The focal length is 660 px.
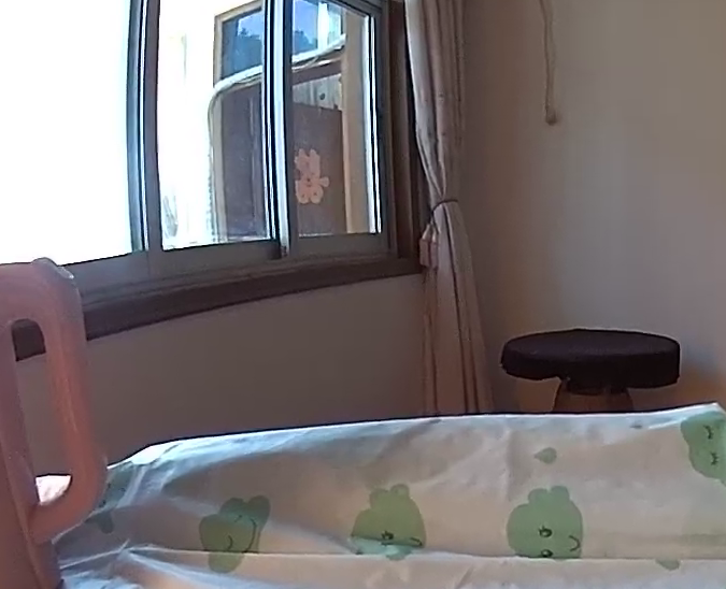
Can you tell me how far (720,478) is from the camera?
338 millimetres

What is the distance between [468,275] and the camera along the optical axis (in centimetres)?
238.7

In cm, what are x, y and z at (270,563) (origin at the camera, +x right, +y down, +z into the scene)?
(-5.6, 14.7, 34.6)

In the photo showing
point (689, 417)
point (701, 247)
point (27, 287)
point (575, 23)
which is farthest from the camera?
point (575, 23)

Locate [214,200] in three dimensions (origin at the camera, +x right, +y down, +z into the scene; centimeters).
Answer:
(-40.1, -26.7, 174.7)

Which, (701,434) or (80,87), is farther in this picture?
(80,87)

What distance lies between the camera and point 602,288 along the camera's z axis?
2401mm

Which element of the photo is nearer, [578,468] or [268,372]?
[578,468]

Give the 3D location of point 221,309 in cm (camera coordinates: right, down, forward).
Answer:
(-34.1, 2.2, 157.1)

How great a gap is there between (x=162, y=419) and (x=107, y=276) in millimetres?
335

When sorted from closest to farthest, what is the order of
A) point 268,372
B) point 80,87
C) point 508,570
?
1. point 508,570
2. point 80,87
3. point 268,372

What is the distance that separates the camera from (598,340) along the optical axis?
2107 mm

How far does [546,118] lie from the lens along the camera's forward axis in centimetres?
247.5

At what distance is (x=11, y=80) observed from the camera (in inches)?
46.83

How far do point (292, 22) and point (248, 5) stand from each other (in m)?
0.149

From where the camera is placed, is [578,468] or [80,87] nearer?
[578,468]

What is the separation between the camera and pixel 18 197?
1.223m

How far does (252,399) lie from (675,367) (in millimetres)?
1289

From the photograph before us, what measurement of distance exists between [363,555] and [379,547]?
11mm

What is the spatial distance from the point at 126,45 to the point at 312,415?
44.61 inches

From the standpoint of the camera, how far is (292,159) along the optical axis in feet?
6.294

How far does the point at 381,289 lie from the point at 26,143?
128.2 cm

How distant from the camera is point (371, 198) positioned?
235.9cm
